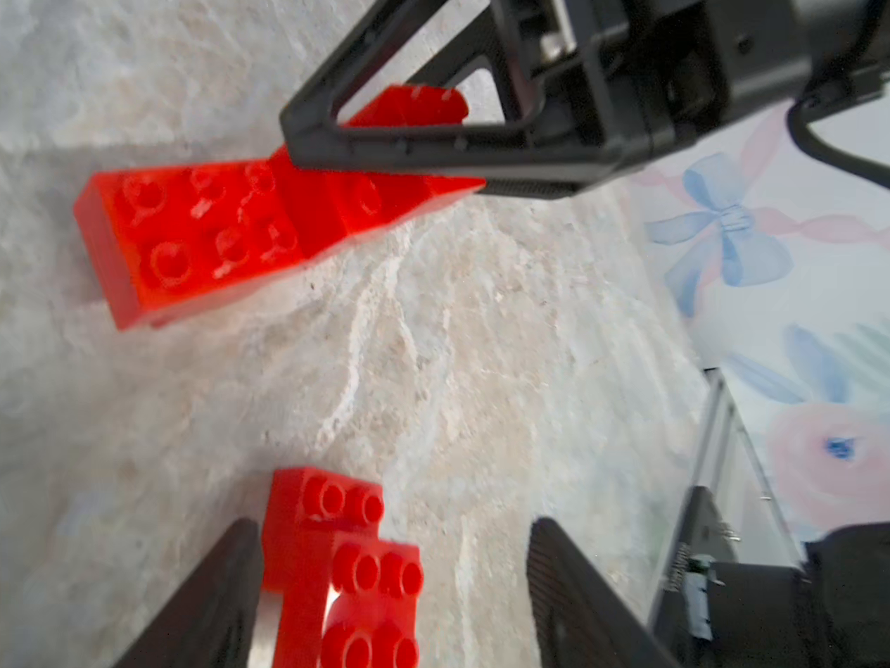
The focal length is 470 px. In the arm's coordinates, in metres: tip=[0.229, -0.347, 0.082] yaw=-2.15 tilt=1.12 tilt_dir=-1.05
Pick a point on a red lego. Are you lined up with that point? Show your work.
Red lego: pixel (192, 235)
Going straight down, the gripper lands at: (238, 533)
Offset right in the image ≈ -0.043 m
Offset up in the image ≈ 0.062 m
Image right, in the arm's axes = (cos(yaw), sin(yaw)) = (cos(-2.15), sin(-2.15)) = (-0.547, -0.837)
Image up, in the arm's axes = (-sin(yaw), cos(yaw)) = (0.837, -0.547)
Move = offset right × image right + offset up × image up = -0.043 × (-0.547, -0.837) + 0.062 × (0.837, -0.547) = (0.075, 0.002) m
New position = tip + move = (0.229, -0.347) + (0.075, 0.002) = (0.304, -0.345) m
Distance to move = √(0.075² + 0.002²) = 0.075 m
Lined up (within 0.02 m)? 0.075 ≥ 0.02, so no
